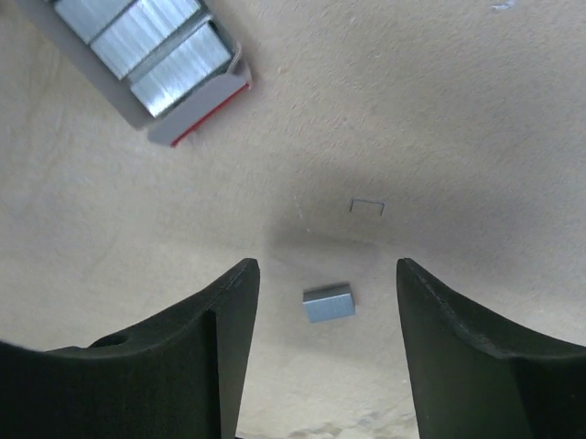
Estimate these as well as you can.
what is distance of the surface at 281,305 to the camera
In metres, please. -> From the lens, the surface at 281,305 is about 0.178 meters away.
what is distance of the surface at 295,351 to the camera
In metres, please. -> From the lens, the surface at 295,351 is about 0.191 meters away.
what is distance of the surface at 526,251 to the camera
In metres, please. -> From the lens, the surface at 526,251 is about 0.157 meters away.
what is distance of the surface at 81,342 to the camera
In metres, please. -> From the lens, the surface at 81,342 is about 0.196 meters away.
